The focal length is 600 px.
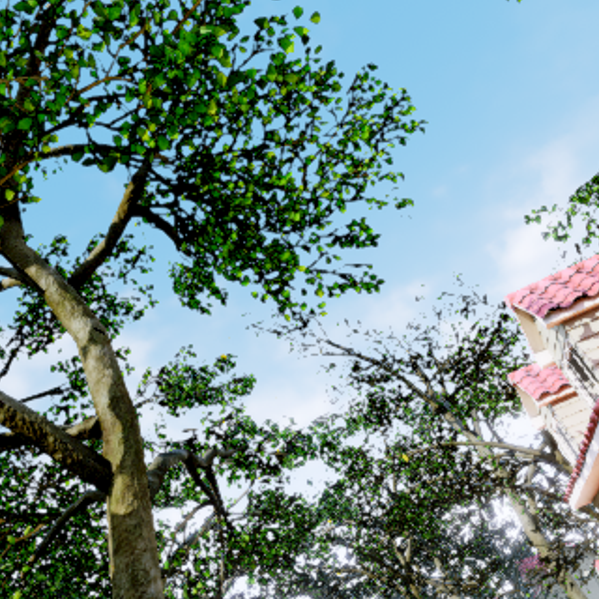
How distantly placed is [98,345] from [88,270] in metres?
1.13

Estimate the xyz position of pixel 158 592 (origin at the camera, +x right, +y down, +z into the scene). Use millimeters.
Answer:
(-1221, 2400, 5031)

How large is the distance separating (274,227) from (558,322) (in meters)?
6.36

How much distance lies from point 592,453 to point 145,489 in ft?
33.8

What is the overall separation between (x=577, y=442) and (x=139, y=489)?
528 inches

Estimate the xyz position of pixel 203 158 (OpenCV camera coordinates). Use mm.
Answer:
(-1433, -2032, 8272)

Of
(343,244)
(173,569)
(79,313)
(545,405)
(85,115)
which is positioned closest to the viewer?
(85,115)

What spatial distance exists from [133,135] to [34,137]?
0.90 meters

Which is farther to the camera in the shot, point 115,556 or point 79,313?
point 79,313

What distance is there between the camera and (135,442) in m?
5.91

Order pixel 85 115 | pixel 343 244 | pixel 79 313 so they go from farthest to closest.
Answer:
1. pixel 343 244
2. pixel 79 313
3. pixel 85 115

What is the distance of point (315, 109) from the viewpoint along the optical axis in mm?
8748

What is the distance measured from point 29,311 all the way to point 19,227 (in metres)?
6.35

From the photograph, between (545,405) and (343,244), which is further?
(545,405)

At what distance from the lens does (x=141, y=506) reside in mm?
5428

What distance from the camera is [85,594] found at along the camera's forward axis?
19169 mm

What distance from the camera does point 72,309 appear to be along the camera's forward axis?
21.8ft

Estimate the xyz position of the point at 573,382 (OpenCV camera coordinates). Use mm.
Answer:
(5490, 1639, 13680)

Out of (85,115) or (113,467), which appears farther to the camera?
(113,467)

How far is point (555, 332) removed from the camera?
13.0 m

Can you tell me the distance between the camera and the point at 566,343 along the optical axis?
12746 millimetres

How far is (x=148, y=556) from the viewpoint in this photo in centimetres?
515

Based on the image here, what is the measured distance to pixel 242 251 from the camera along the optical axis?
8.10 meters
